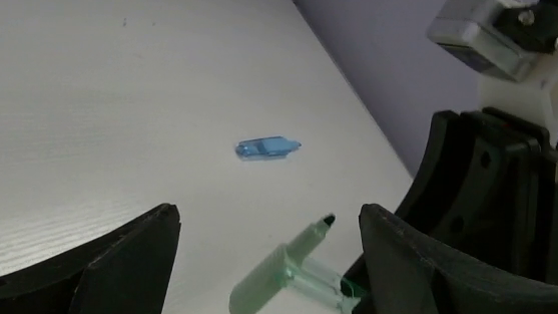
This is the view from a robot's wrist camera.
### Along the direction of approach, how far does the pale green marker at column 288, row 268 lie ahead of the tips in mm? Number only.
8

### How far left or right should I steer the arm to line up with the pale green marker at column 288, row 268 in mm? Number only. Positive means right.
+8

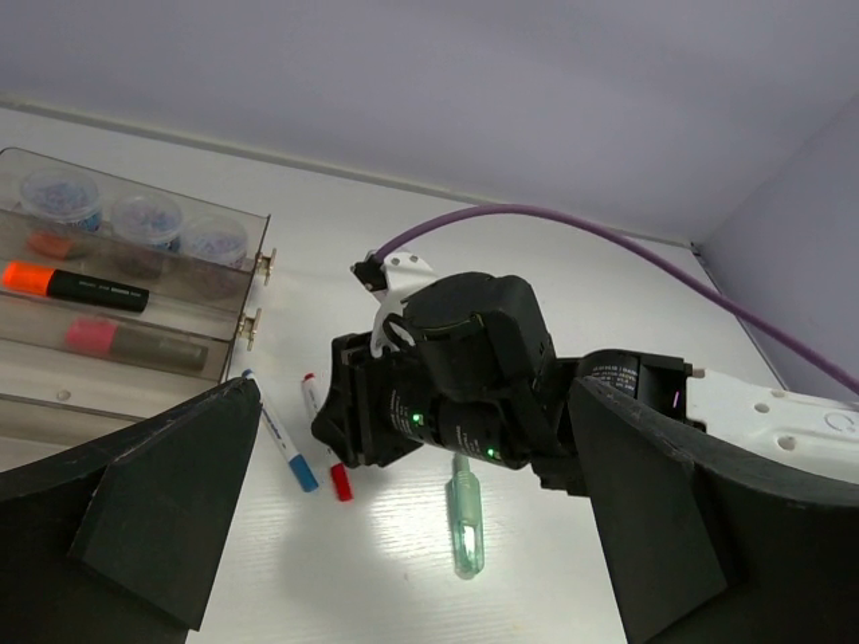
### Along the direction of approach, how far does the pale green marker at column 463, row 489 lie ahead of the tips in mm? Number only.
107

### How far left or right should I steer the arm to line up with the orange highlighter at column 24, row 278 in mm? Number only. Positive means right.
-327

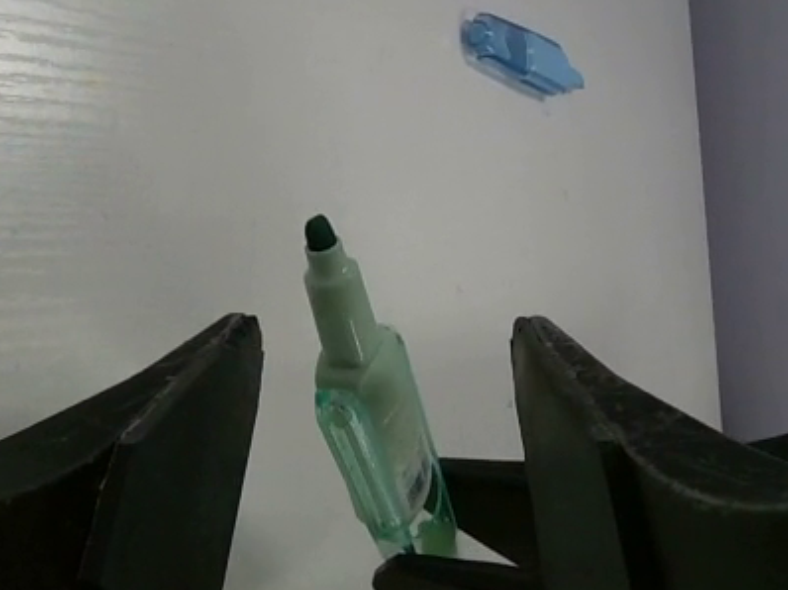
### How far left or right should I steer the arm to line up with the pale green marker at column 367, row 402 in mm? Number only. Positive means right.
-4

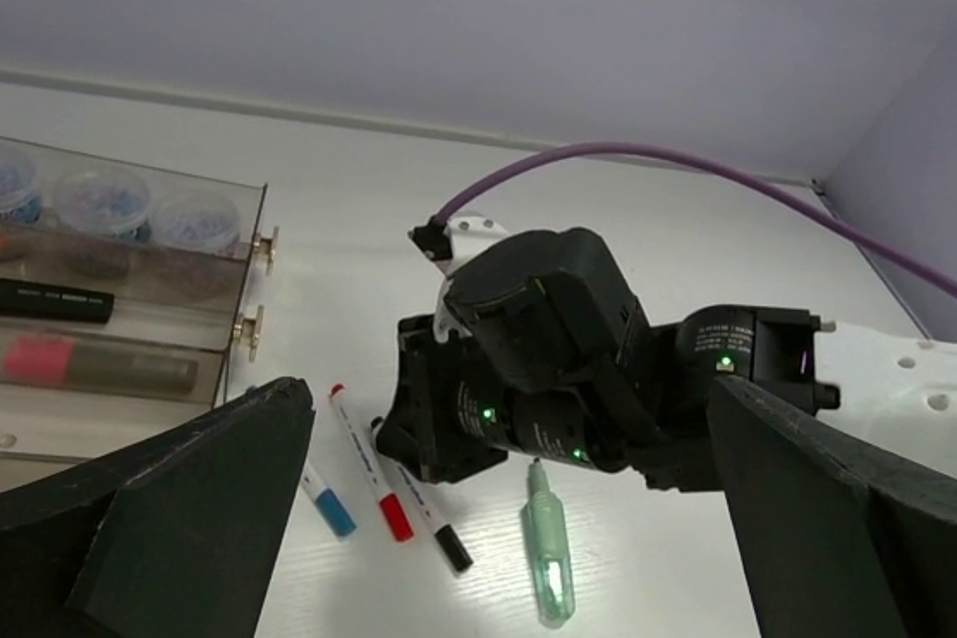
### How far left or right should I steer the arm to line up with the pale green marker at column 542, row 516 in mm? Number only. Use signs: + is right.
+12

